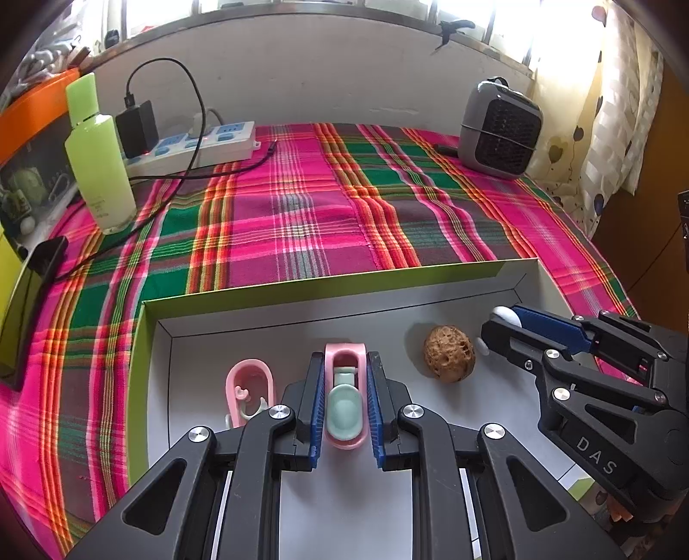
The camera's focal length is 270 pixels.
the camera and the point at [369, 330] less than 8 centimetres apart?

No.

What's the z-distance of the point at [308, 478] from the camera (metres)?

0.097 metres, roughly.

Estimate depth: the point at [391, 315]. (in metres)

Depth: 0.151 metres.

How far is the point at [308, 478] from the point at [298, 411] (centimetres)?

About 4.7 centimetres, straight-line.

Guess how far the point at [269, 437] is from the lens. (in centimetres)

Looks like 6.5 centimetres.

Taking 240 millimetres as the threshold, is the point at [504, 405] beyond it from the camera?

No.

